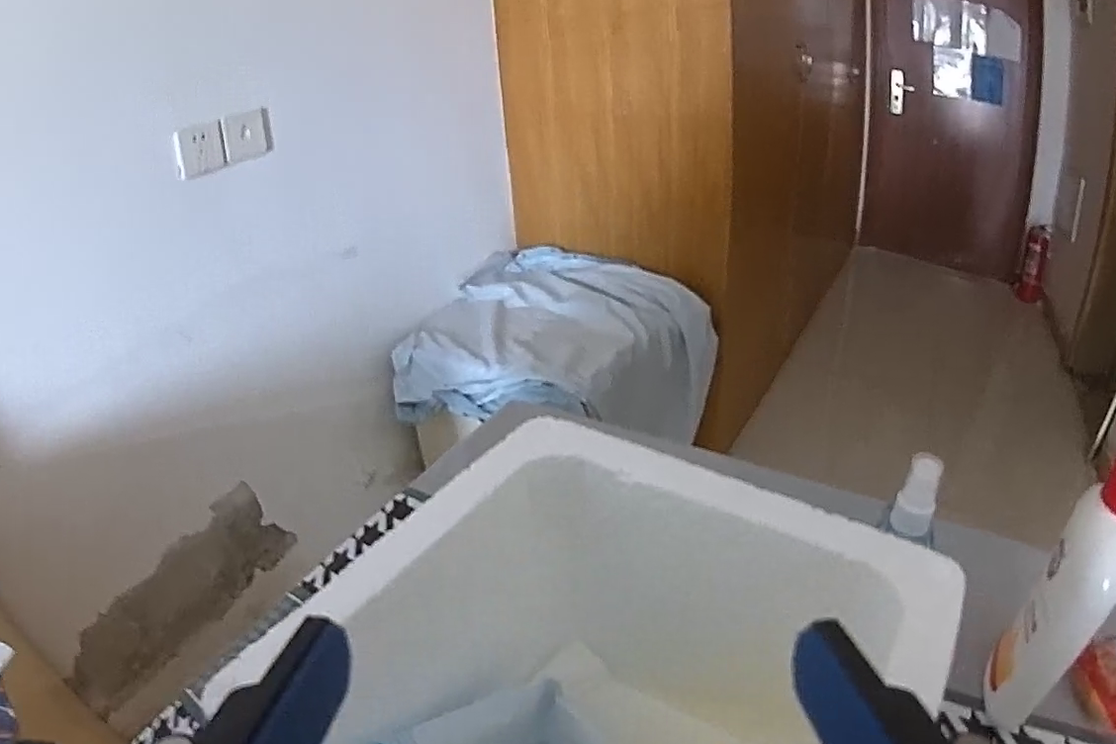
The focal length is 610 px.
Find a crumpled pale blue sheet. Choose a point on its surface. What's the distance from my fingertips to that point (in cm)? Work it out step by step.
Where the fingertips would meet: pixel (575, 625), depth ≈ 12.9 cm
Crumpled pale blue sheet: pixel (558, 338), depth ≈ 117.5 cm
Ahead = object depth - fingertip depth = 117.5 - 12.9 = 104.6 cm
Right of the fingertips ≈ -2.4 cm
Down from the fingertips ≈ -27.2 cm
Straight-line distance = √(ahead² + right² + down²) = √(104.6² + (-2.4)² + (-27.2)²) = 108.1 cm
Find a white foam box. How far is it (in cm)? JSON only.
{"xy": [665, 466], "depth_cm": 22.0}
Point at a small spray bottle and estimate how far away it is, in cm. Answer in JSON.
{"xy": [914, 499], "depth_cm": 26.9}
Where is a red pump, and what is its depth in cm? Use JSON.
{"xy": [1064, 606], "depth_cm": 21.2}
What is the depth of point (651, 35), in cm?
102.8
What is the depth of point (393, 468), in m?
1.395
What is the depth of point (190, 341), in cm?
86.7
